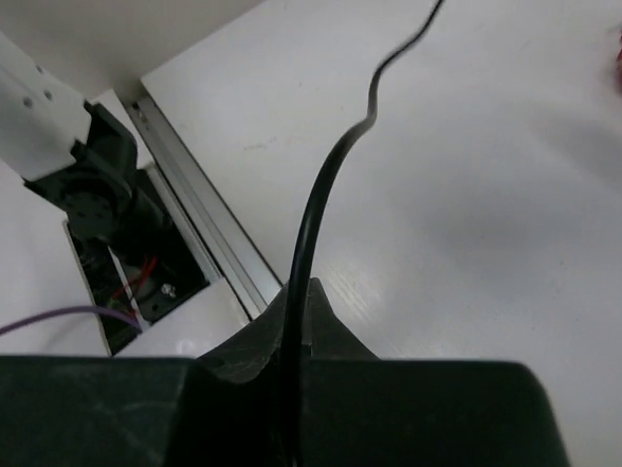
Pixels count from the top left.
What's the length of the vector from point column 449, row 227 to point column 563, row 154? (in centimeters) About 13.2 centimeters, straight-line.
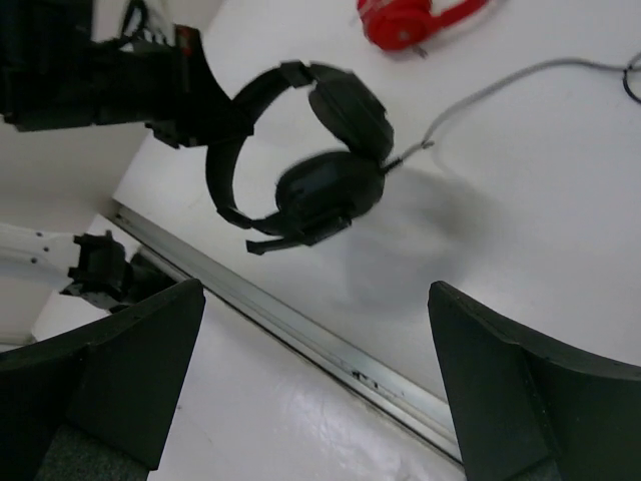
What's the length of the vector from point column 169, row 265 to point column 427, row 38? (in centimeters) About 52.0 centimeters, straight-line.
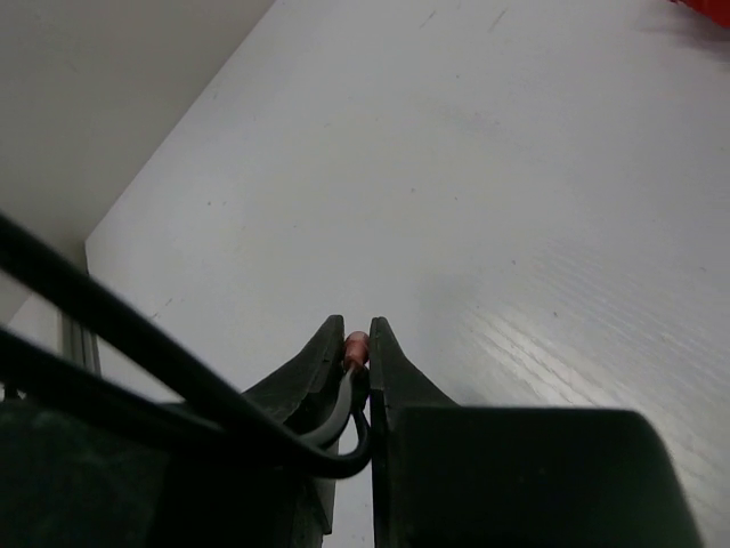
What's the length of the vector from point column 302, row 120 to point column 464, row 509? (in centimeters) About 36.2 centimeters, straight-line.
